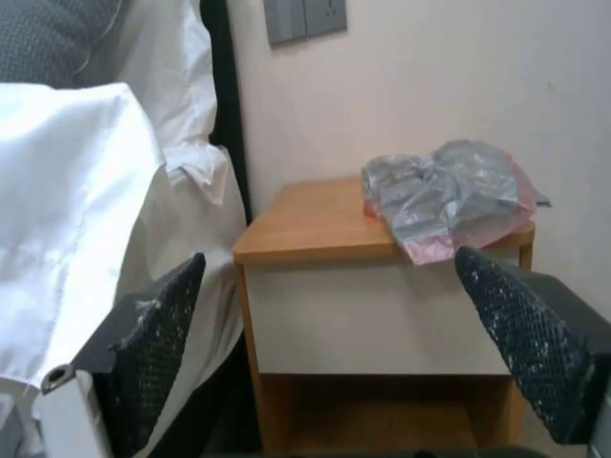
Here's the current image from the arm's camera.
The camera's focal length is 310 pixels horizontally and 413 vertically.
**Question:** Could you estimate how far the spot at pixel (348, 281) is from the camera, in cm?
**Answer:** 44.0 centimetres

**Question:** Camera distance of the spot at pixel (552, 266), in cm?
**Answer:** 71.5 centimetres

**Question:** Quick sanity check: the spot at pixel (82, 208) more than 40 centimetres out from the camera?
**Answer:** Nope

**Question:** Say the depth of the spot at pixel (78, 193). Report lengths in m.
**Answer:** 0.168 metres

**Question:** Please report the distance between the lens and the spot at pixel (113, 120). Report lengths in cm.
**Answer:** 17.5 centimetres

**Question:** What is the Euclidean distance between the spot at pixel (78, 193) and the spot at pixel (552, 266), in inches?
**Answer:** 34.9 inches

